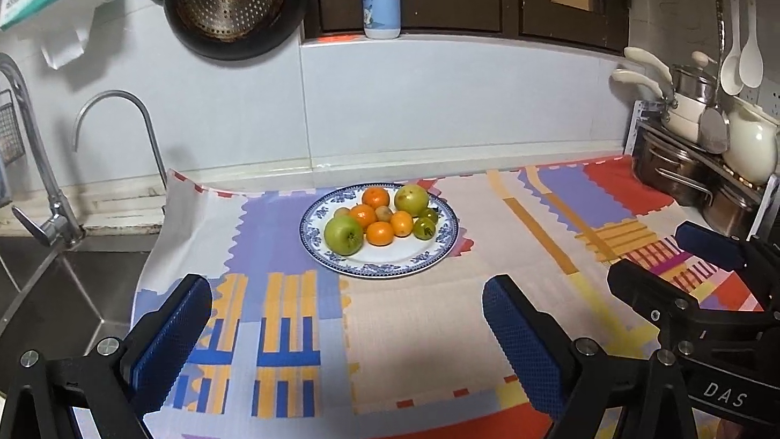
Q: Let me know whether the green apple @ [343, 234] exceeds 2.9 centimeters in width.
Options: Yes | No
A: Yes
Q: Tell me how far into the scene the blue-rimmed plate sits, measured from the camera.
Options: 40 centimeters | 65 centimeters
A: 40 centimeters
